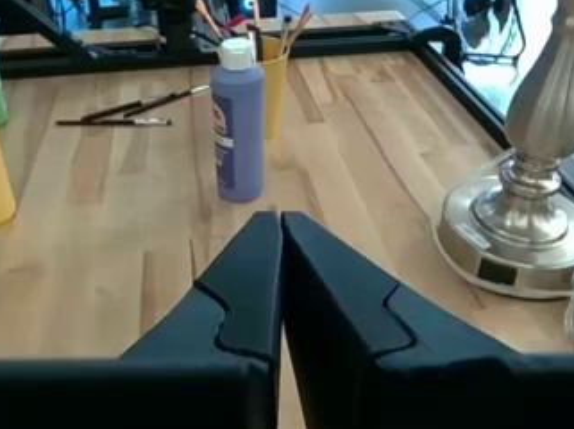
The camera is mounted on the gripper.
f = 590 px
How should the yellow cup at <276, 59> be displaced, using the camera's left/right, up/down and forward/back directions, so that it sits where the label at <224, 120> is?

55 mm to the left / 70 mm down / 84 mm back

What displacement of the yellow cup at <276, 59>, in camera-frame left/right, up/down and forward/back, would make it coincide with the purple bottle at <235, 77>?

45 mm to the left / 32 mm down / 109 mm back

Does the purple bottle at <235, 77> span less than 100 mm in width? (Y/N)

Y

